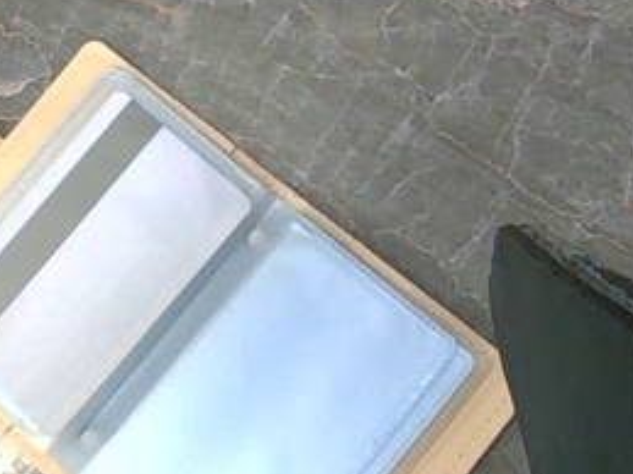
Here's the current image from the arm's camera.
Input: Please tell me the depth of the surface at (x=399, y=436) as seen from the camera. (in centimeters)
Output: Close to 27.5 centimeters.
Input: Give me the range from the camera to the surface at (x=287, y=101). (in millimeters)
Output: Approximately 302 millimeters.
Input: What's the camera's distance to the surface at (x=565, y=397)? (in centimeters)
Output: About 12.7 centimeters.
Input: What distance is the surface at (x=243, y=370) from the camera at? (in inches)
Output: The surface at (x=243, y=370) sits about 11.1 inches away.
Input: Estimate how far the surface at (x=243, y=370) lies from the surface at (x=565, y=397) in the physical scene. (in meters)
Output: ~0.163 meters
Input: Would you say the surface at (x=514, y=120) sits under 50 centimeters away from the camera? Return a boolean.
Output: true
